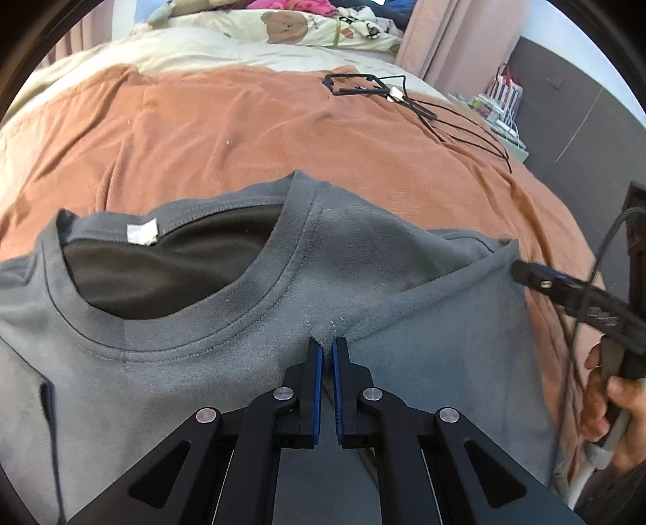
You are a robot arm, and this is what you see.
Does the orange blanket @ 242,133 lie beyond 10 inches of the camera? Write 1 for yes and 0 for no. 0
Does the spot at 268,229 lie beyond 3 inches of the camera? Write 1 for yes and 0 for no. 1
Does the spot at 418,423 lie beyond 3.8 inches of the camera? Write 1 for yes and 0 for no. 0
Does the grey T-shirt @ 194,364 lie beyond 2 inches of the camera? Write 1 for yes and 0 for no. 1
Does the spot at 297,248 lie beyond 3.5 inches of the camera? Write 1 for yes and 0 for no. 1
Does the spot at 337,464 lie beyond 3 inches of the camera? Write 1 for yes and 0 for no. 1
the depth at the spot at 254,381, in inches? approx. 3.9 inches
Estimate how far from the lens the spot at 337,366 is. (Unit: inches) approx. 3.8 inches
